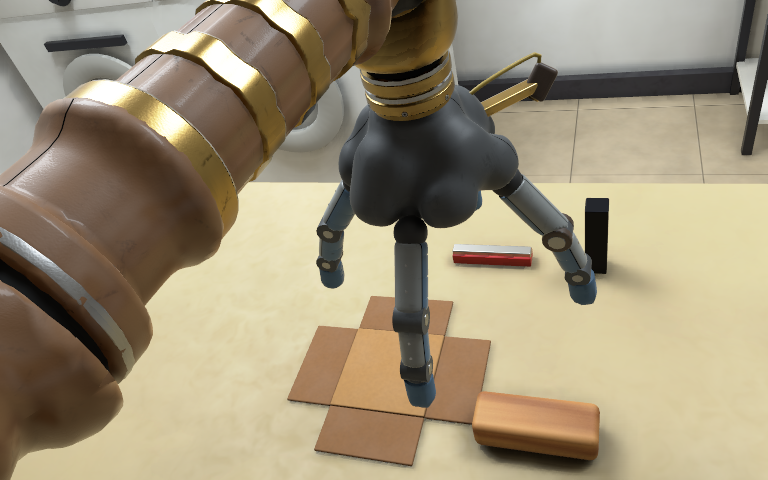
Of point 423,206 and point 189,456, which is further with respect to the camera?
point 189,456

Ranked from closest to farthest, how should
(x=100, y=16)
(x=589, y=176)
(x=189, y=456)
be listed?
(x=189, y=456), (x=100, y=16), (x=589, y=176)

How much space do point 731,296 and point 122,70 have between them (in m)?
1.935

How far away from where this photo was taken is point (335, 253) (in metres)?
0.550

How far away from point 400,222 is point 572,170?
1961 millimetres

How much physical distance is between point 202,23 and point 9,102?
8.362 ft

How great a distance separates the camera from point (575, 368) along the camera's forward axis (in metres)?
0.746

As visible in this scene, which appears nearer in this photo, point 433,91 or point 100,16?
point 433,91

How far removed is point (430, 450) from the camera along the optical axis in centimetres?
70.8

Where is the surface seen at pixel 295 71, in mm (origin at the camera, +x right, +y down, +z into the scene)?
(-36, -68, 257)

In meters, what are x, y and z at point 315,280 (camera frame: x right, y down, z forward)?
(-0.103, 0.061, 0.950)

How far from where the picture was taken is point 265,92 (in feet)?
0.790

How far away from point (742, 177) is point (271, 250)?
170.9 cm

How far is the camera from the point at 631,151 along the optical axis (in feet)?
7.443

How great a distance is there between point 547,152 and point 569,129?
0.163 metres

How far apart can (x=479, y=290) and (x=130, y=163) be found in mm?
706

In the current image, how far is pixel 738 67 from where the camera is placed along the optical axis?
2.269 m

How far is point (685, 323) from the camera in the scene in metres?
0.759

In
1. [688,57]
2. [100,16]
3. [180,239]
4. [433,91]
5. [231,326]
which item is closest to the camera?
[180,239]

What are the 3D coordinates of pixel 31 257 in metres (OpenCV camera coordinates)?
(-0.092, 0.005, 0.166)

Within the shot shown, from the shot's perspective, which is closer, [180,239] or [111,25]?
[180,239]

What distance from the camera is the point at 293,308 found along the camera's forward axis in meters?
0.916

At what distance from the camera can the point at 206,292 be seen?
0.982m
